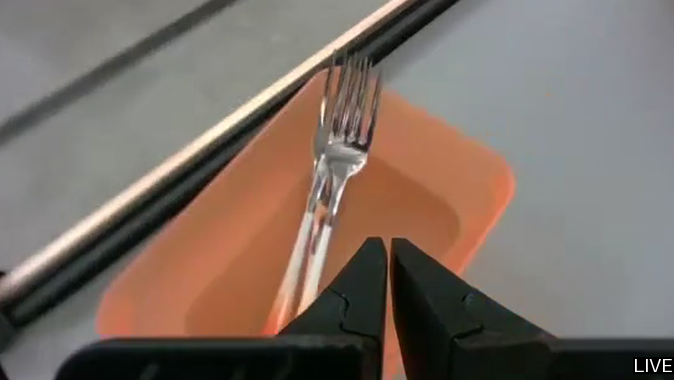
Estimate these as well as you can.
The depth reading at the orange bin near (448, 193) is 262 millimeters.
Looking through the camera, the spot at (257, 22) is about 1434 millimeters away.
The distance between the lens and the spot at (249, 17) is 1448 millimeters.
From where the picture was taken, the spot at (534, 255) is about 243 millimeters away.
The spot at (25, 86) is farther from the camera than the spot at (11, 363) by 1168 millimeters.
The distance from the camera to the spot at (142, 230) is 263 millimeters.
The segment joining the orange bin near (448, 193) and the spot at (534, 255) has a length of 65 millimeters.
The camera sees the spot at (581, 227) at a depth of 247 millimeters.
